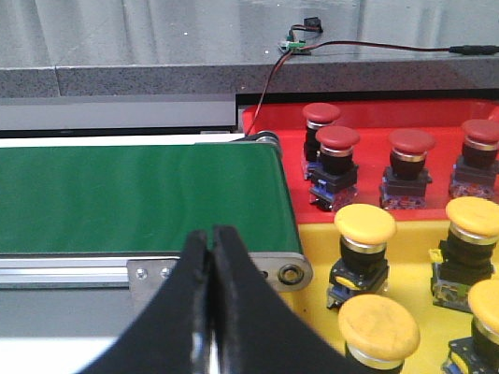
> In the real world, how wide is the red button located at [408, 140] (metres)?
0.036 m.
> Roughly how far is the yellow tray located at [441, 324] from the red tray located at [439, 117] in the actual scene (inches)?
13.3 in.
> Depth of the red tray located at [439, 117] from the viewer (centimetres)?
58.6 cm.
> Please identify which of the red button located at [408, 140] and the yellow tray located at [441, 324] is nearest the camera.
The yellow tray.
